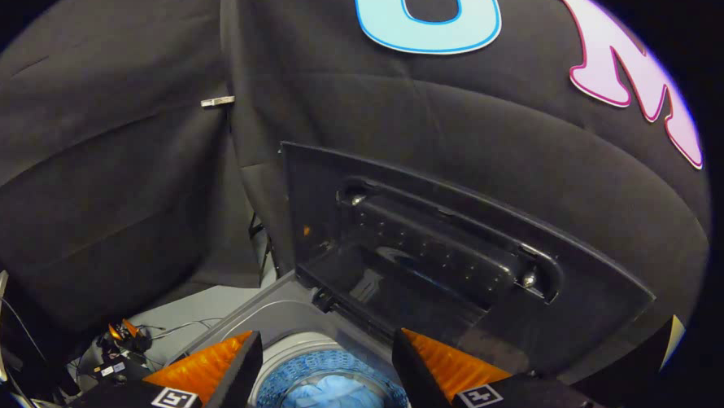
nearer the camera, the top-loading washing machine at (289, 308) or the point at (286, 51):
top-loading washing machine at (289, 308)
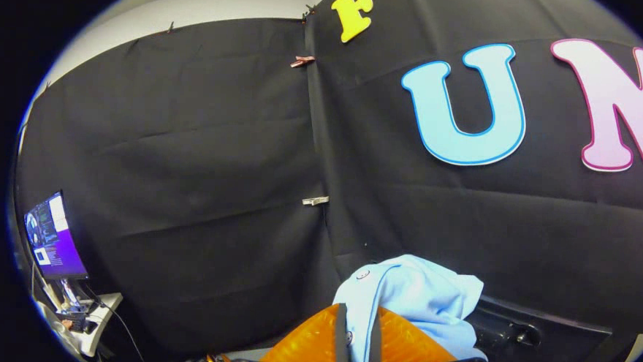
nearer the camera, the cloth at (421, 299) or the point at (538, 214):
cloth at (421, 299)
